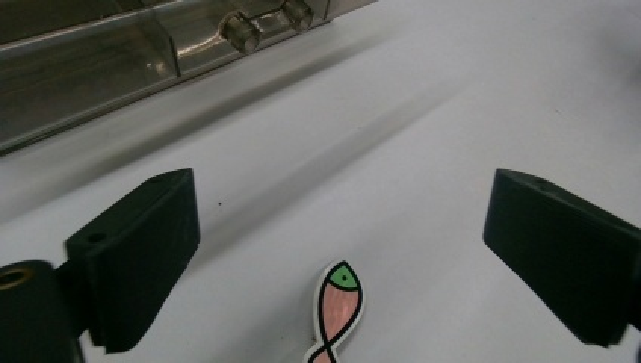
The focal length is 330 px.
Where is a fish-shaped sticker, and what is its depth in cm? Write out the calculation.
Location: (336, 306)
Edges: (314, 309), (359, 317)
Span in pixels = sqrt((359 - 314)^2 + (317 - 309)^2) = 46 px
Actual span ≈ 2.1 cm
Depth = focal length * actual span / span in pixels = 330 * 2.1 / 46 = 15.1 cm
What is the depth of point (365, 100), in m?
0.22
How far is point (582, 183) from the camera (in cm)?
22.1
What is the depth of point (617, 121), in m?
0.26
